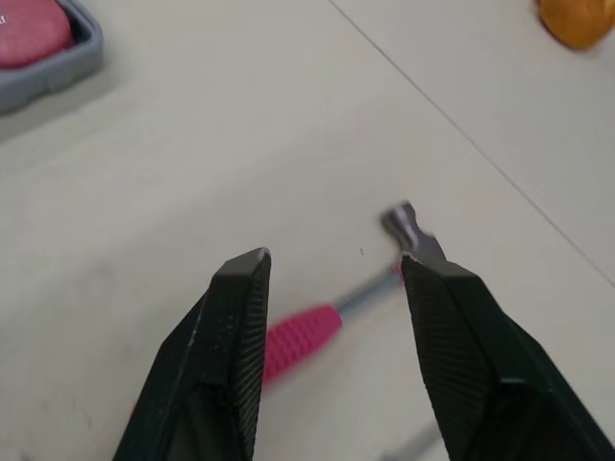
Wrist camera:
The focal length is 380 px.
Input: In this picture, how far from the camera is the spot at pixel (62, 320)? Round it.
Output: 16 cm.
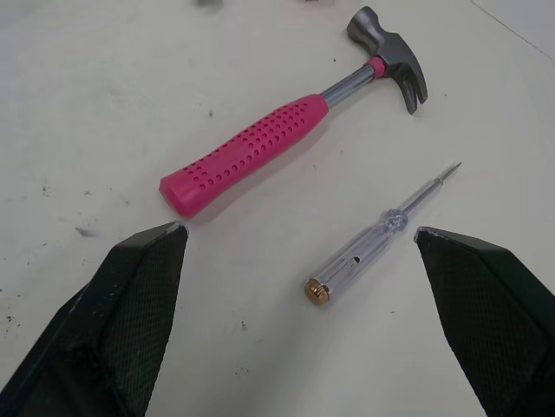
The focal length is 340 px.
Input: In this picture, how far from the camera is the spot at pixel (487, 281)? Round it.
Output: 7 cm.
